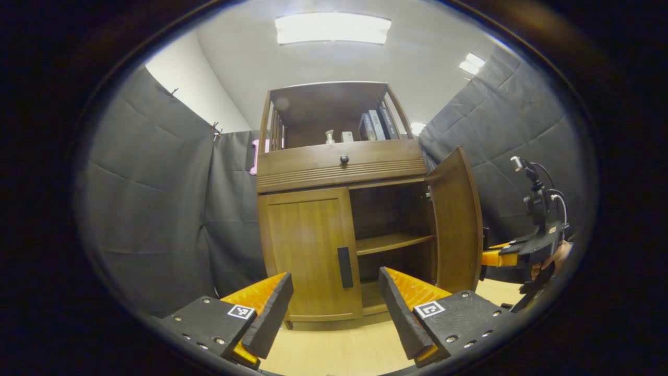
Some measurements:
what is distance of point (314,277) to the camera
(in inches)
16.2 in

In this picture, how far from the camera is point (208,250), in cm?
82.6 cm

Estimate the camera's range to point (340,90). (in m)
0.697 m

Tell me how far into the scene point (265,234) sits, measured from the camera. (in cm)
39.9 cm

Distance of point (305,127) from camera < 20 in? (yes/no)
no

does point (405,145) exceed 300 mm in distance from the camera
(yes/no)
yes

